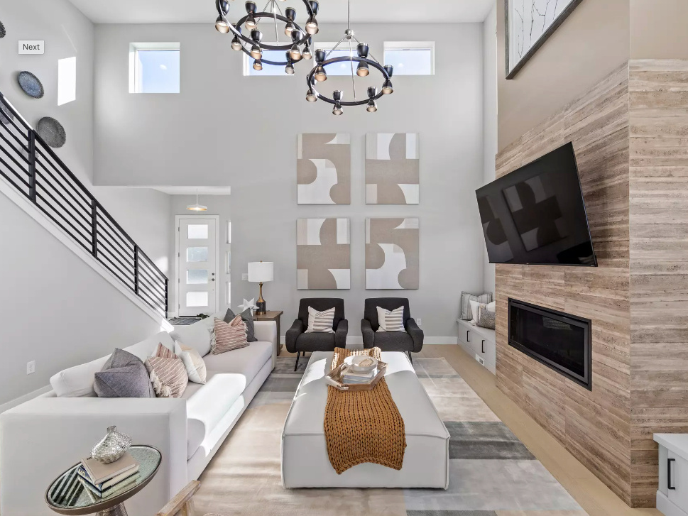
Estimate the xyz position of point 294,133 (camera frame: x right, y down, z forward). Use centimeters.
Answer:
(-71, -178, 512)

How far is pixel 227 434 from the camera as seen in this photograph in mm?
2551

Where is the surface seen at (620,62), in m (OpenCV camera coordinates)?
(1.53, -1.08, 1.96)

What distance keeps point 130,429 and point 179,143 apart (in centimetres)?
440

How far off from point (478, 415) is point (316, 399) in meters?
1.44

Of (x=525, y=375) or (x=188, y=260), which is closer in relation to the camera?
(x=525, y=375)

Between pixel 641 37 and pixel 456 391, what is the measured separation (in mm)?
2950

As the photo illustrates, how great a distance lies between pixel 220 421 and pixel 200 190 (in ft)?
15.6

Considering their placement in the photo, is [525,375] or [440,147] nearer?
[525,375]

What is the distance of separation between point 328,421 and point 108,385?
1.22 meters

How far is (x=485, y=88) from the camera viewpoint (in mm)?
5059

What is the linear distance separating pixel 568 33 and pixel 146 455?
3.48 m

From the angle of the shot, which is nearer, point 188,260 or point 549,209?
point 549,209

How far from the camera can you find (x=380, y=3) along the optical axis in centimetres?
466

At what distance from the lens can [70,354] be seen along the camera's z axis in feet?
12.0

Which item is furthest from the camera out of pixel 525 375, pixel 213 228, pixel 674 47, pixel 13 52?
pixel 213 228

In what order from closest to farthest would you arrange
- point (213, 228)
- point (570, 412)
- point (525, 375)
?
point (570, 412)
point (525, 375)
point (213, 228)

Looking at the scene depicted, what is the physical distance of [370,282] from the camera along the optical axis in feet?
16.7

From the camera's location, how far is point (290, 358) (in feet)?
15.1

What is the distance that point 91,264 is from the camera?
3.99 m

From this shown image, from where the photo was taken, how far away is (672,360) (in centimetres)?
186

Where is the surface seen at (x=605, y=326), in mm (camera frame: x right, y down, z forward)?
(1522, 402, 2062)

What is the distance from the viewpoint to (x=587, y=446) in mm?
2202
